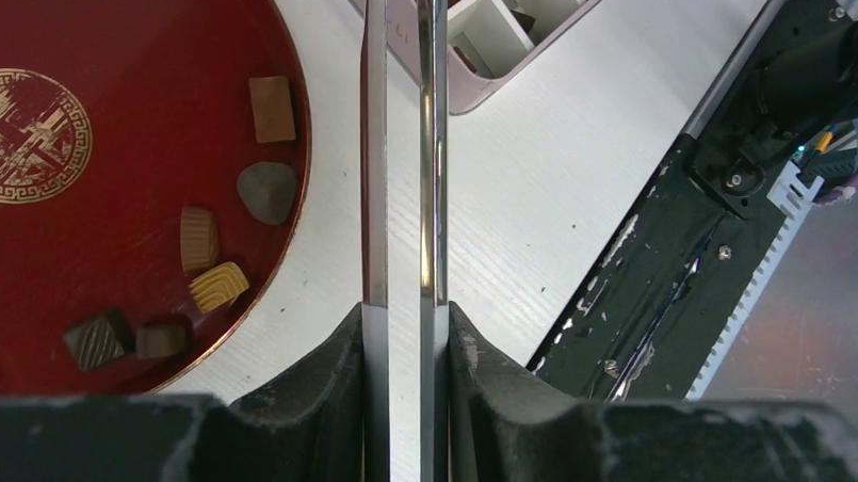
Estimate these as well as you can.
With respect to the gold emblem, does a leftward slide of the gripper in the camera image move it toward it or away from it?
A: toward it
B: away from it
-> A
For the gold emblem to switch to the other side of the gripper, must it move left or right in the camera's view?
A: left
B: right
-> B
